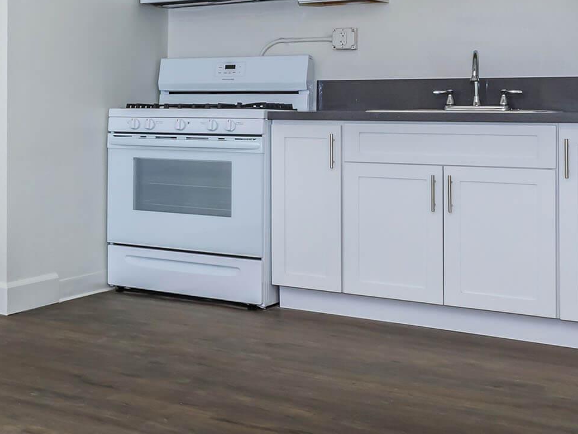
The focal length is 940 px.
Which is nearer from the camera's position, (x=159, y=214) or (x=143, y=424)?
(x=143, y=424)

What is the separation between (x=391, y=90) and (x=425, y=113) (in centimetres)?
64

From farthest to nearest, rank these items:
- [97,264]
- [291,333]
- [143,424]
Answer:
1. [97,264]
2. [291,333]
3. [143,424]

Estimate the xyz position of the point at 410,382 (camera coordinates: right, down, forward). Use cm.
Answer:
(38, 52, 319)

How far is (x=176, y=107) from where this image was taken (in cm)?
441

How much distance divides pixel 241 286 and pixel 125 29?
1444mm

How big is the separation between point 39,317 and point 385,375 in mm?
1520

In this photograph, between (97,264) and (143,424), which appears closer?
(143,424)

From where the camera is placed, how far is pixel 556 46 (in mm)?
4148

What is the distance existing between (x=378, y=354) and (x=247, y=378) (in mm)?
589

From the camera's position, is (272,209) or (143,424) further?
(272,209)

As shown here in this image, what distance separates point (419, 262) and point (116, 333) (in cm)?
125

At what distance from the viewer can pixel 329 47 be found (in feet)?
15.1

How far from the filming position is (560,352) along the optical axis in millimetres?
3683

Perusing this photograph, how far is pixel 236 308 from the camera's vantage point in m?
4.29

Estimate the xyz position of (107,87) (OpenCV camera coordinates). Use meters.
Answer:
(-0.89, -0.64, 4.54)

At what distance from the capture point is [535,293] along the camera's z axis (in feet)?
12.3

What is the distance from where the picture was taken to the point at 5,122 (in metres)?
3.89

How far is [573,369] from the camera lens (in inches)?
135

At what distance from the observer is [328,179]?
409 cm

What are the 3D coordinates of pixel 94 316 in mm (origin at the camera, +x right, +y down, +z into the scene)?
(-827, 425, 3976)

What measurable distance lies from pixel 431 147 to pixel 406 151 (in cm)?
10

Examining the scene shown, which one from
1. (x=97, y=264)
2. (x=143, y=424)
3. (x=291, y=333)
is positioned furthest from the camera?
(x=97, y=264)
